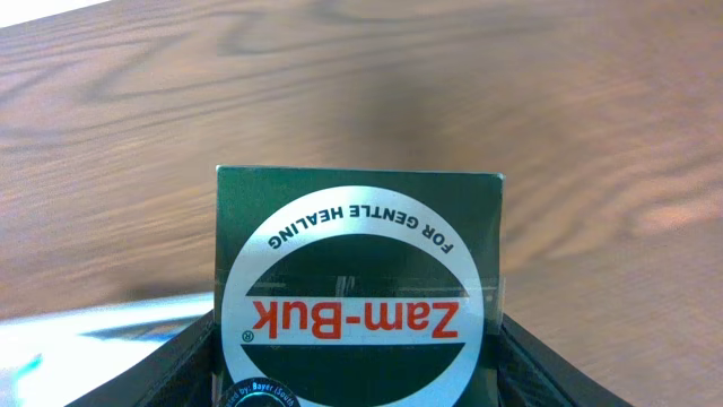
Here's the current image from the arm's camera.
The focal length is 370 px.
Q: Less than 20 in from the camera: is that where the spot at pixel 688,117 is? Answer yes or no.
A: Yes
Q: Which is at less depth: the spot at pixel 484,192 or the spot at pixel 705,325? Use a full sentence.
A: Weighing the spot at pixel 484,192 against the spot at pixel 705,325 for camera distance, the nearer is the spot at pixel 484,192.
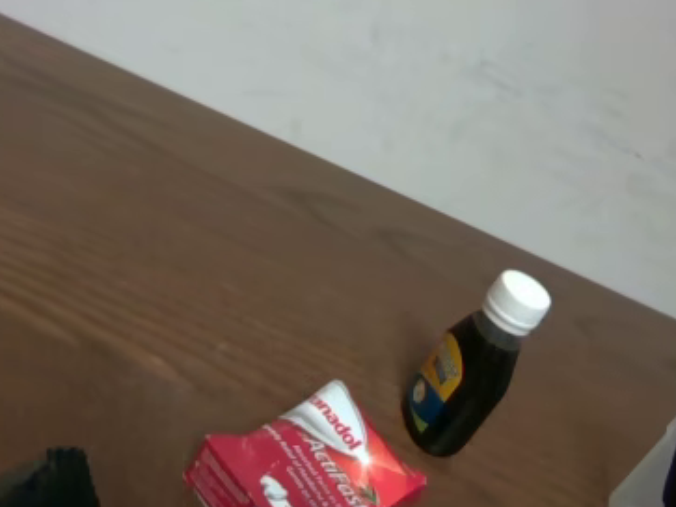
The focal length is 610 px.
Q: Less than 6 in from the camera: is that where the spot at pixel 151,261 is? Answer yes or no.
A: No
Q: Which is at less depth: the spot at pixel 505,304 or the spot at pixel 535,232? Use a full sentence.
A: Weighing the spot at pixel 505,304 against the spot at pixel 535,232 for camera distance, the nearer is the spot at pixel 505,304.
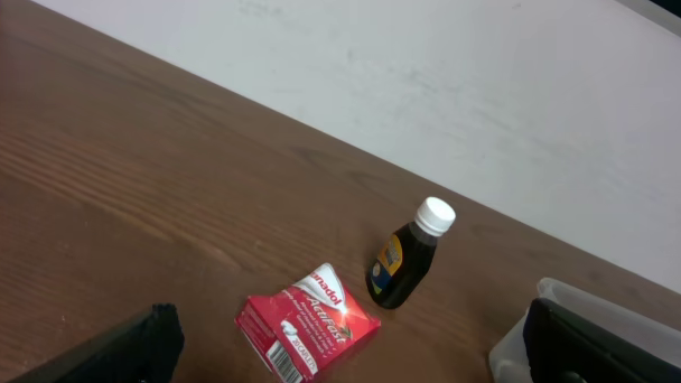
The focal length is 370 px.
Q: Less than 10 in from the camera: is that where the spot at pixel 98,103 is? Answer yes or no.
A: No
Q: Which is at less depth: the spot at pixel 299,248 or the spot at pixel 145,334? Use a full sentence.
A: Weighing the spot at pixel 299,248 against the spot at pixel 145,334 for camera distance, the nearer is the spot at pixel 145,334.
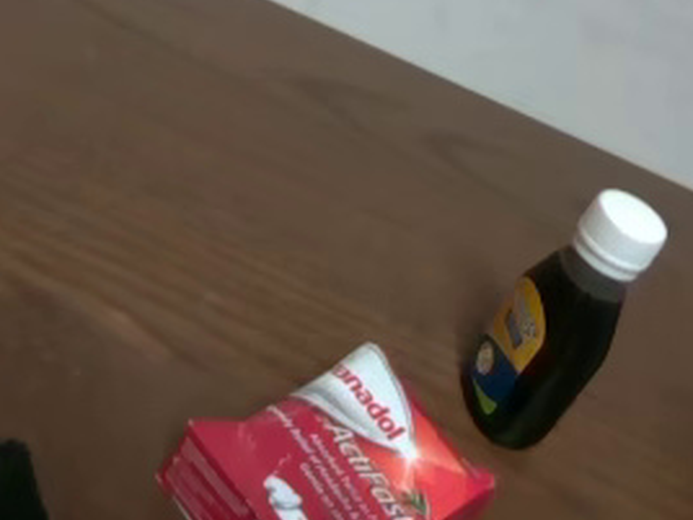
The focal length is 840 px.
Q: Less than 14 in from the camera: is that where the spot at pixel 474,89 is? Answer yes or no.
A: No
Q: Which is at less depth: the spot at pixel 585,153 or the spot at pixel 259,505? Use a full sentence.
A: Weighing the spot at pixel 585,153 against the spot at pixel 259,505 for camera distance, the nearer is the spot at pixel 259,505.
